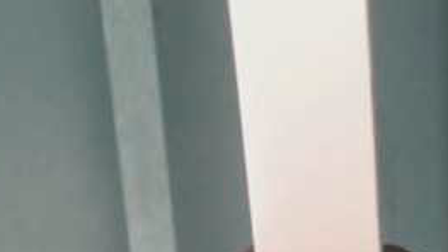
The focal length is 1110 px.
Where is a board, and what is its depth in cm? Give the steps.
Pixel: (290, 51)
Opposite edges: (249, 197), (376, 190)
Apparent size = √((376 − 249)² + (197 − 190)²) = 127 px
Real size ≈ 1.4 cm
Distance from the camera = focal length × real size ÷ apparent size = 1110 × 1.4 ÷ 127 = 12.2 cm
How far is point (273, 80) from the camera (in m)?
0.118
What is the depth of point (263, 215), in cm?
12.4
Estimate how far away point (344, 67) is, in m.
0.118
